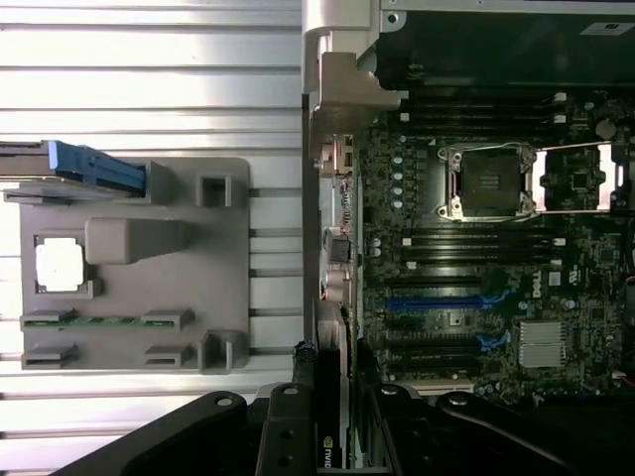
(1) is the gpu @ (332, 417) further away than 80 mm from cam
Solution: yes
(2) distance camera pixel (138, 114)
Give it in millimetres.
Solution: 378 mm
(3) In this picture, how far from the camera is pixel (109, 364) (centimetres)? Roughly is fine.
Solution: 38 cm
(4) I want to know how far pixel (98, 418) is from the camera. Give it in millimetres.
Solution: 391 mm
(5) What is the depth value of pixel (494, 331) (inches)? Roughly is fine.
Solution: 15 in
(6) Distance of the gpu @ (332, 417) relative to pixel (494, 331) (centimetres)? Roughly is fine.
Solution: 30 cm
